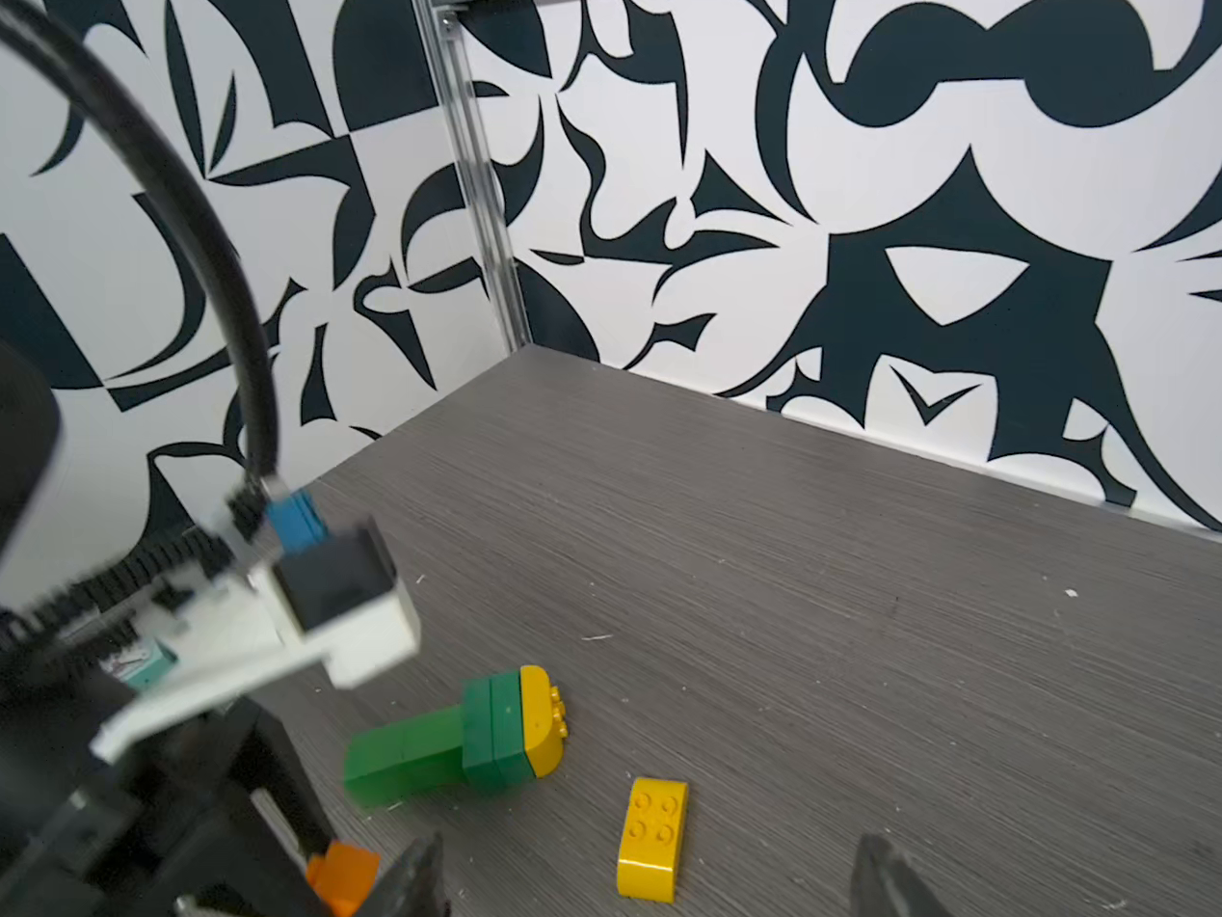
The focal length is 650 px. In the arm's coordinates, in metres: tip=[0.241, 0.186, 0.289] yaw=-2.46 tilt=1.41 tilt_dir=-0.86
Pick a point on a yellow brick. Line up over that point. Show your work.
Yellow brick: at (655, 805)
Going straight down, the gripper lands: below the image
Error right in the image ≈ -0.043 m
Error up in the image ≈ 0.156 m
Image right, in the arm's axes = (cos(yaw), sin(yaw)) = (cos(-2.46), sin(-2.46)) = (-0.777, -0.630)
Image up, in the arm's axes = (-sin(yaw), cos(yaw)) = (0.630, -0.777)
Move = error right * image right + error up * image up = -0.043 * (-0.777, -0.630) + 0.156 * (0.630, -0.777) = (0.132, -0.094) m
Target = tip + move = (0.241, 0.186) + (0.132, -0.094) = (0.373, 0.092) m
Length of the move = sqrt(0.132^2 + (-0.094)^2) = 0.162 m
Lined up before moving (within 0.02 m)? 0.162 >= 0.02, so no
